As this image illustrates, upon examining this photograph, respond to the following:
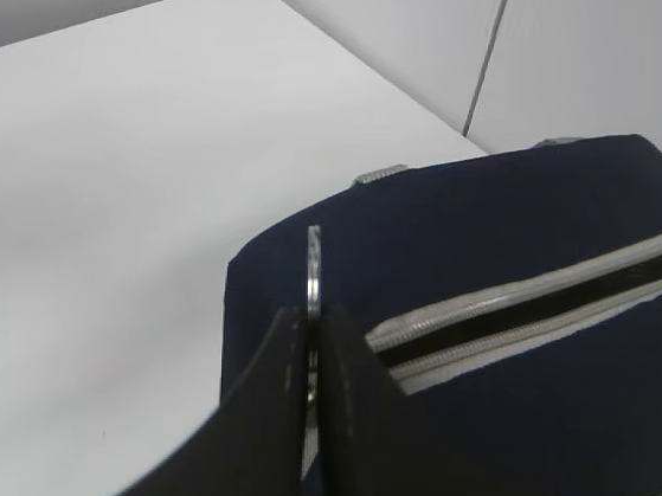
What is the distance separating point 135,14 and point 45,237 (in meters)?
0.397

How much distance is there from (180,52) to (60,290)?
1.192 feet

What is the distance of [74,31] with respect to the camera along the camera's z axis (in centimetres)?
72.1

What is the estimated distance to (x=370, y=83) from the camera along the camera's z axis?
26.10 inches

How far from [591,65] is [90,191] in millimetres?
444

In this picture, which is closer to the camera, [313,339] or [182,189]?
[313,339]

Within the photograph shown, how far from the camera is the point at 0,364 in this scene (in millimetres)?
412

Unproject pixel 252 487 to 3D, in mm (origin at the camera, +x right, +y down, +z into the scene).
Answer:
(-8, 25, 63)

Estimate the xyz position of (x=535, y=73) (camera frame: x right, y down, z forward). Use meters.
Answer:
(0.181, -0.154, 0.514)

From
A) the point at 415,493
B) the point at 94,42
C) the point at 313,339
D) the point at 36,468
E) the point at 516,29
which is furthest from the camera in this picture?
the point at 94,42

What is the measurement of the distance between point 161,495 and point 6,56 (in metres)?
0.761

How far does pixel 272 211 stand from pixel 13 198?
0.235 meters

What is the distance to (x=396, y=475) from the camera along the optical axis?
0.066 metres

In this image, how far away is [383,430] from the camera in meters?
0.076

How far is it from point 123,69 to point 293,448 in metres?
0.681

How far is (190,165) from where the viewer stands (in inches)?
22.09

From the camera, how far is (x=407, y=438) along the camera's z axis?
7.4 cm

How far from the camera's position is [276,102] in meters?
0.633

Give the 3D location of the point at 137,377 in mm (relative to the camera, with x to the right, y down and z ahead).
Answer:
(-134, 90, 408)

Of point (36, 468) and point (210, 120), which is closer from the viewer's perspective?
point (36, 468)

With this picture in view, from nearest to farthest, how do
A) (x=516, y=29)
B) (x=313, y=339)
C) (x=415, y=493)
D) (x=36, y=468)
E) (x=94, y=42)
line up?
1. (x=415, y=493)
2. (x=313, y=339)
3. (x=36, y=468)
4. (x=516, y=29)
5. (x=94, y=42)

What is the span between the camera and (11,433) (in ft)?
1.241

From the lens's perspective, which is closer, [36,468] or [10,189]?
[36,468]
